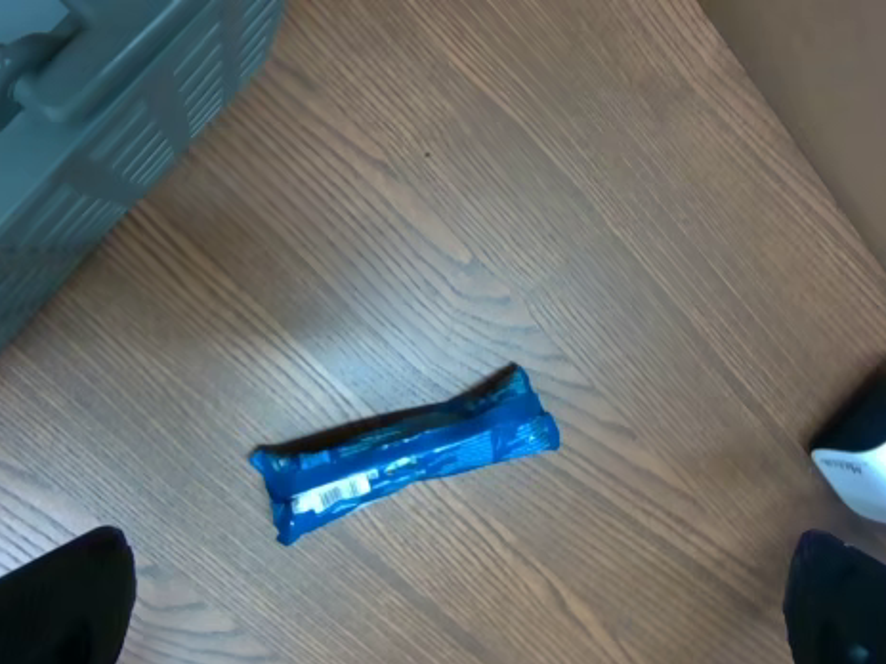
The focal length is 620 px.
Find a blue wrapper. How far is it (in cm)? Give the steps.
Location: (468, 432)
Opposite edges: (271, 497), (538, 401)
Size in pixels = √((538 − 271)² + (497 − 401)²) = 284 px
True size ≈ 18.1 cm
Depth = focal length × true size ÷ size in pixels = 620 × 18.1 ÷ 284 = 39.5 cm
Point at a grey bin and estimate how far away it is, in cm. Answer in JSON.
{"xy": [4, 149], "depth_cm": 16.1}
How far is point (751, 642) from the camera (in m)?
0.52
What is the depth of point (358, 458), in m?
0.38
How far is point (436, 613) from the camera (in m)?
0.44
